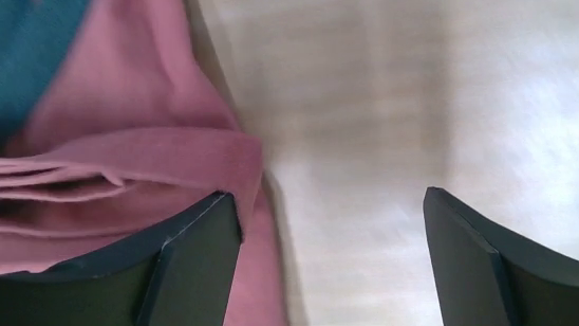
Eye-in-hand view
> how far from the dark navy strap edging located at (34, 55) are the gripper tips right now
Distance is 126 mm.
